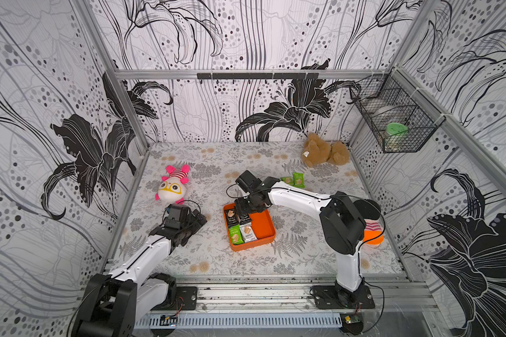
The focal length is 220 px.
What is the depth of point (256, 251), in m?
0.858
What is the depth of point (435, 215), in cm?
74.6
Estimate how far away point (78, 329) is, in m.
0.404
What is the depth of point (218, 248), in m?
0.871
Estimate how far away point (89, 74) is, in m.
0.804
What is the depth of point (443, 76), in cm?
71.9
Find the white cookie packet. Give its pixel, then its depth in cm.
(249, 235), 87.0 cm
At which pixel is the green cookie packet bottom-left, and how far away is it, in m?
(236, 235), 0.868 m
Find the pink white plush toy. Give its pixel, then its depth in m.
(172, 188), 0.961 m
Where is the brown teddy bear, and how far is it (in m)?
(317, 152), 1.069 m
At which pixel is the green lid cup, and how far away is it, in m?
(395, 134), 0.730 m
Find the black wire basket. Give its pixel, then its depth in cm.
(401, 121), 83.1 cm
